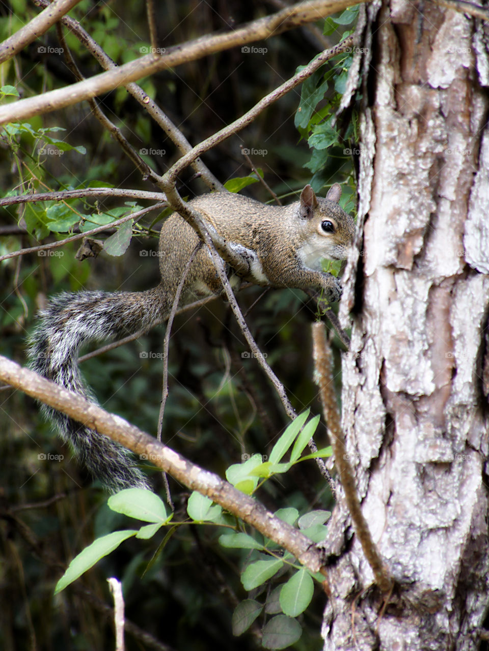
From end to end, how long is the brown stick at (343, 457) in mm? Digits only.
262
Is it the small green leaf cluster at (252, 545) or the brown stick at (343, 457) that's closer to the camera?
brown stick
